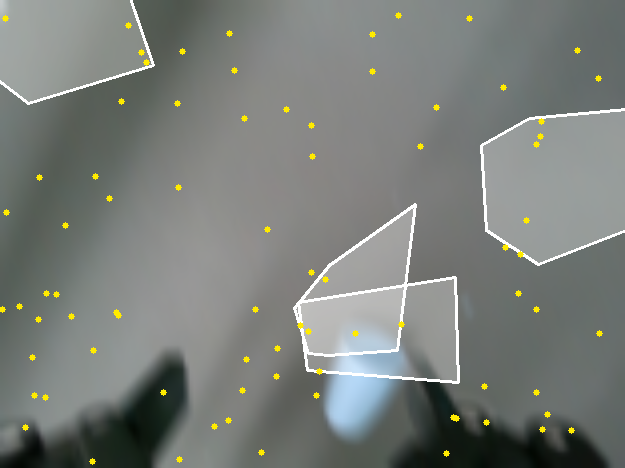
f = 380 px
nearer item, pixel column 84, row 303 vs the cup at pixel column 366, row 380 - the cup at pixel column 366, row 380
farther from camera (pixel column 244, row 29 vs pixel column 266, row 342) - pixel column 266, row 342
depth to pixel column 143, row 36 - 420 millimeters
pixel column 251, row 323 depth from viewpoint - 478 millimeters
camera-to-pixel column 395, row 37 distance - 404 millimeters
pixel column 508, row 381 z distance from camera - 471 millimeters
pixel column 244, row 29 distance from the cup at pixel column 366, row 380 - 403 millimeters
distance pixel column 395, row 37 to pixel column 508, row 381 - 432 millimeters
